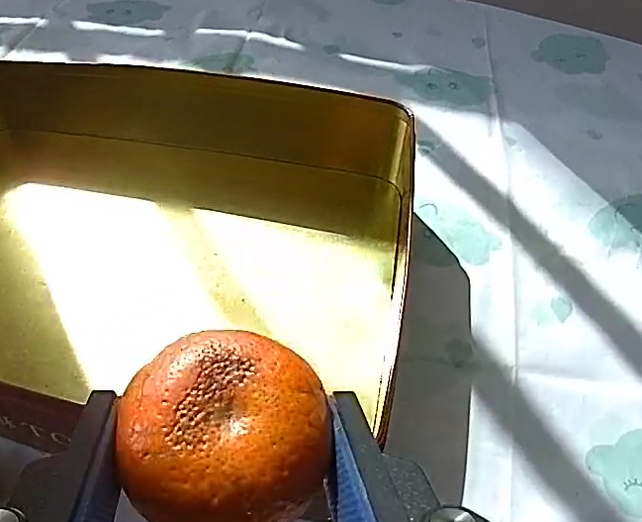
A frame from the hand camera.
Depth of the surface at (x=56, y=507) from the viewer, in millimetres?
74 millimetres
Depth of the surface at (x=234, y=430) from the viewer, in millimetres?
96 millimetres
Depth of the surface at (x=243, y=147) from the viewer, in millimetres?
304 millimetres
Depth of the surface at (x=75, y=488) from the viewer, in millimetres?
79 millimetres
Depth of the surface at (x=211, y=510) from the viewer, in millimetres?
92 millimetres
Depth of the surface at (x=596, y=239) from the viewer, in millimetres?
297 millimetres
